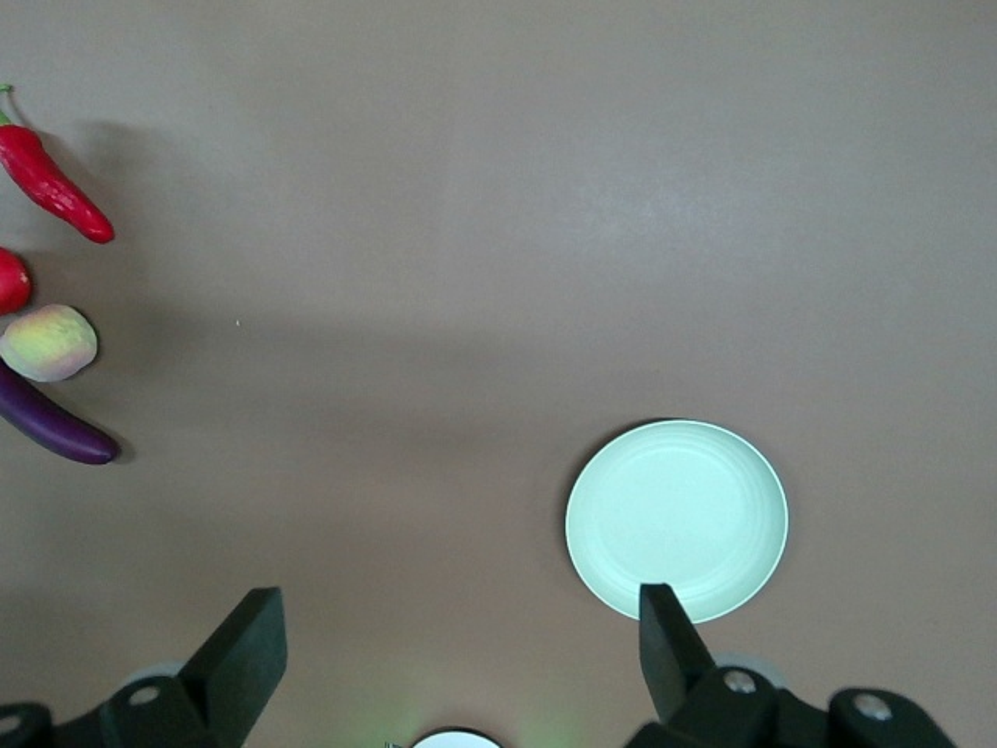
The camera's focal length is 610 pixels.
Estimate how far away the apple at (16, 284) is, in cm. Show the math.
Actual size ≈ 5.6 cm
Opposite edges: (16, 256), (16, 310)
Size in the image = 310 - 256 = 54 px
Depth = focal length · actual size / size in the image = 610 · 5.6 / 54 = 63.3 cm
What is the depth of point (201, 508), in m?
0.67
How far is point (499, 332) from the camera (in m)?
0.61
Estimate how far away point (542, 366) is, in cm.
61.2
